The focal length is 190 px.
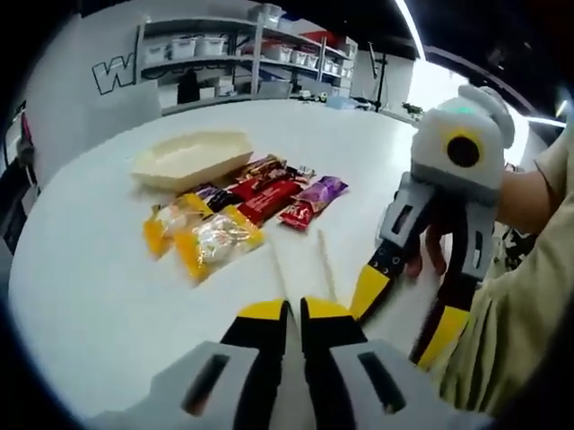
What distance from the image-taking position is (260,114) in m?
0.673

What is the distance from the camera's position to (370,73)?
3.498 m

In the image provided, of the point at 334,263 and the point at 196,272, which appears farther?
the point at 334,263

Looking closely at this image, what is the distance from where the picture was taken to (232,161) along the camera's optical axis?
23.8 cm

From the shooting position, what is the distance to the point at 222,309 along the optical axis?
0.117m

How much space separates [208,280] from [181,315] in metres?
0.037

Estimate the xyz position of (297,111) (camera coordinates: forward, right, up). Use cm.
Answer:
(78.3, 3.1, 48.1)

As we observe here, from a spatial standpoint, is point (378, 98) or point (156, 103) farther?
point (378, 98)

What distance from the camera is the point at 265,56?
2119 mm

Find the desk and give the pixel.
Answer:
[108, 278]

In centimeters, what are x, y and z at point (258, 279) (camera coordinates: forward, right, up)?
(14.1, -2.5, -5.0)

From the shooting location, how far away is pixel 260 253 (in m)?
0.160

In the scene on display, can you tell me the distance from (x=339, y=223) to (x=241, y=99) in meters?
2.599

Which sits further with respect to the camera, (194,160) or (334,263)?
(194,160)

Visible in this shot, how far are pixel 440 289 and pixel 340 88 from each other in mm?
4774

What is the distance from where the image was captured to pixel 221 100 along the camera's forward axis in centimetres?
194.5

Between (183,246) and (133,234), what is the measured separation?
8.7 centimetres

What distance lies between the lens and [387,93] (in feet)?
12.508
